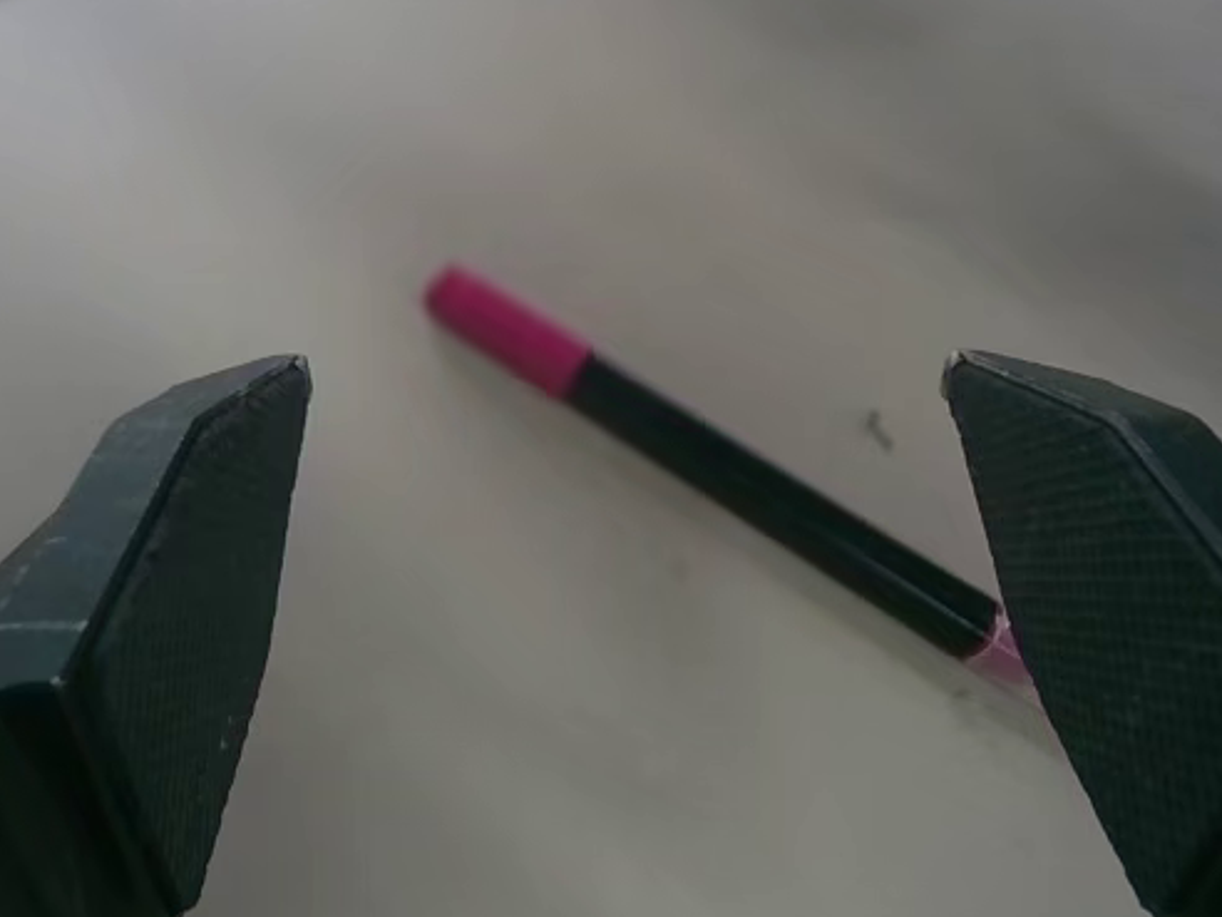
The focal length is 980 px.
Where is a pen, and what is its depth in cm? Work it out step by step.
Location: (711, 465)
Endpoints: (433, 281), (991, 639)
Size in pixels = sqrt((991 - 433)^2 + (639 - 281)^2) = 663 px
Real size ≈ 11.2 cm
Depth = focal length * real size / size in pixels = 980 * 11.2 / 663 = 16.6 cm
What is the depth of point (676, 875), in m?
0.122
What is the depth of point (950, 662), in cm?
15.5
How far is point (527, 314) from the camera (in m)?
0.177
